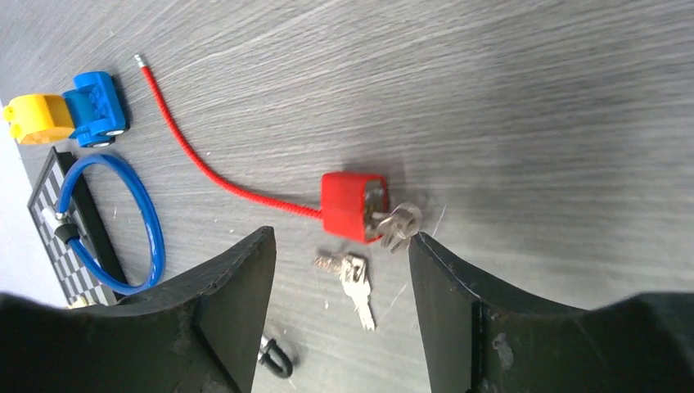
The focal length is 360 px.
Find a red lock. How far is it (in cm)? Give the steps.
Position in the image: (353, 191)
Edge pixels: (321, 207), (387, 207)
Apparent span = 387 − 321 = 66 px
Physical span ≈ 3.5 cm
Distance = focal length × physical span / apparent span = 360 × 3.5 / 66 = 19.1 cm
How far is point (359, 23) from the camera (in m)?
0.171
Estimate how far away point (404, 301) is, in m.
0.198
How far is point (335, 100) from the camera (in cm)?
19.1
